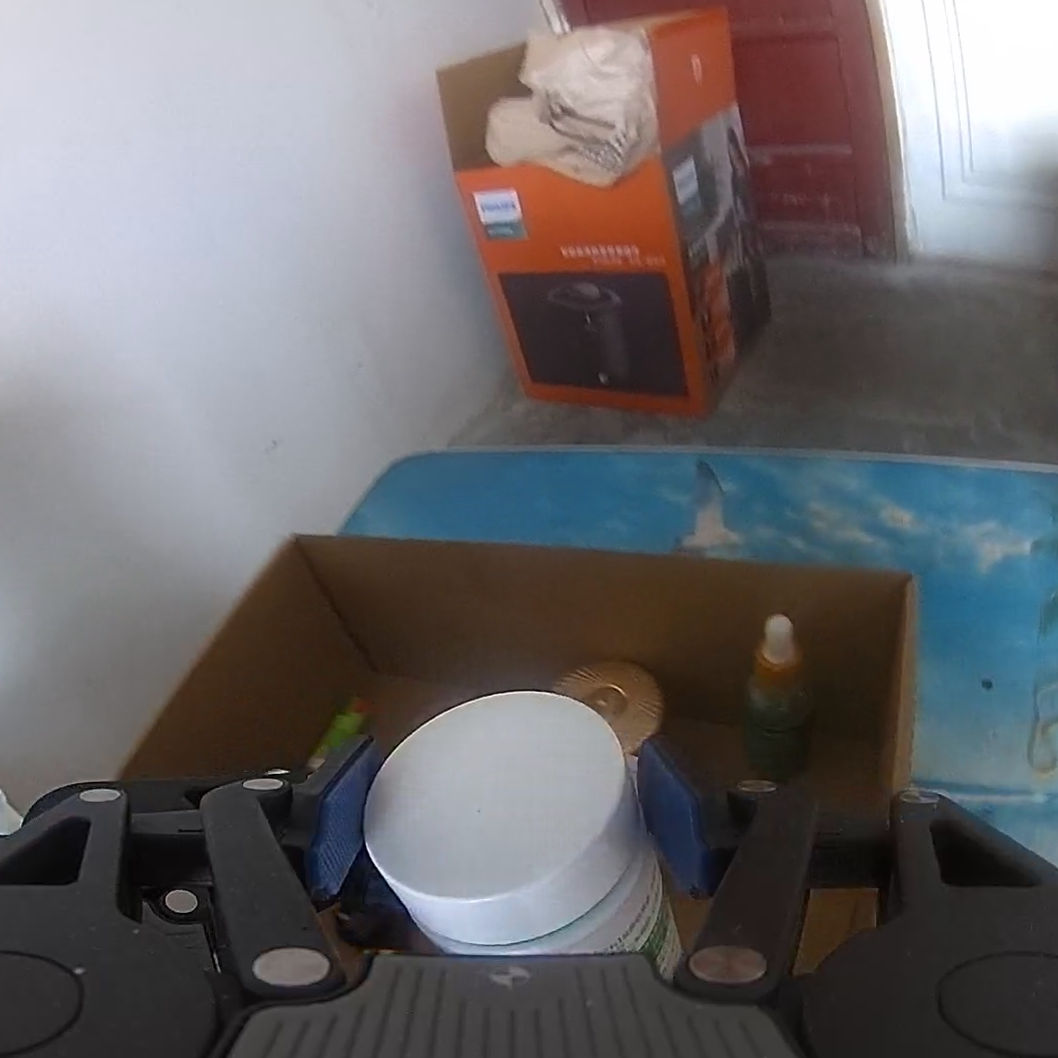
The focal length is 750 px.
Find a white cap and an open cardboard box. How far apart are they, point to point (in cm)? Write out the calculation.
White cap: pixel (502, 812), depth: about 11.2 cm
Open cardboard box: pixel (838, 597), depth: about 27.0 cm
Gap across the image: about 13.1 cm
Depth gap = 27.0 - 11.2 = 15.8 cm
Distance = sqrt(gap across the image^2 + depth gap^2) = sqrt(13.1^2 + 15.8^2) = 20.5 cm
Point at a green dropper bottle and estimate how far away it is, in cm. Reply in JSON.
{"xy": [778, 702], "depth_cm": 28.4}
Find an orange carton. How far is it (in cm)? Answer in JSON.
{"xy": [608, 221], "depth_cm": 113.2}
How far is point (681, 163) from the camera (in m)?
1.055
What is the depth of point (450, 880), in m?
0.104
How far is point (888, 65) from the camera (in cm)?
125.2
